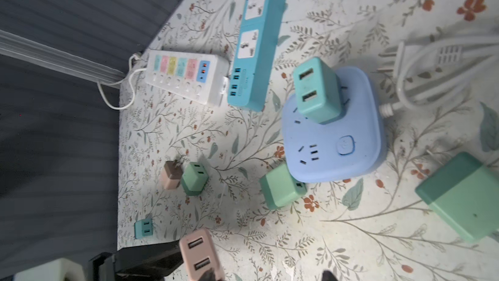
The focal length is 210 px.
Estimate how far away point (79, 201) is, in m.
0.660
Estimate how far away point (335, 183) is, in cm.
22.4
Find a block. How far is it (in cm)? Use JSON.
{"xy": [334, 144], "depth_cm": 19.6}
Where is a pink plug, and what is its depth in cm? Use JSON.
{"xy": [201, 258], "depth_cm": 17.1}
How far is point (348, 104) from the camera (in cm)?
18.8
